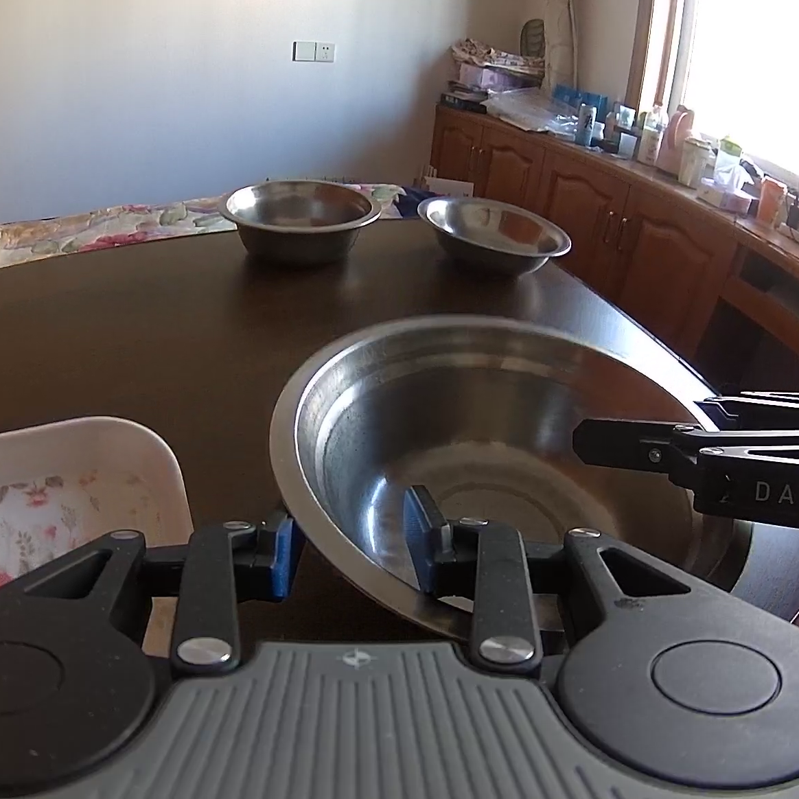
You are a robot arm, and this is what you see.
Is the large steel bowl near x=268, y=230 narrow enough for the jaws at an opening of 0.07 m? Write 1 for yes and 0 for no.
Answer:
0
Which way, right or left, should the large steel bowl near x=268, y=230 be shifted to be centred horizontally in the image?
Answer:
Right
